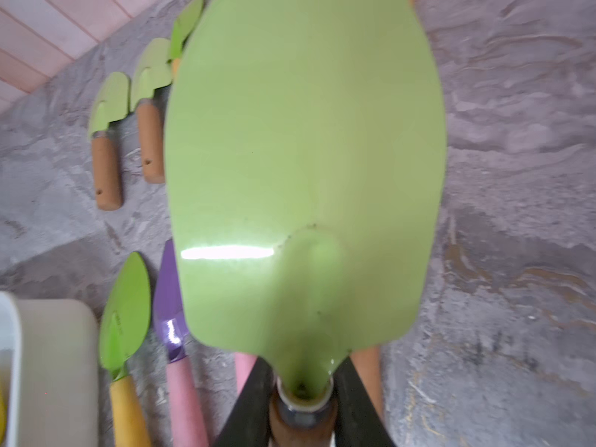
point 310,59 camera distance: 60mm
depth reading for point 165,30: 317mm
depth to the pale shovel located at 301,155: 64mm
